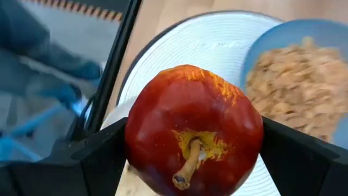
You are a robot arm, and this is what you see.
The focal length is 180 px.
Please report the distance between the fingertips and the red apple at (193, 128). The distance from the fingertips to the red apple at (193, 128) is 3.4 cm.
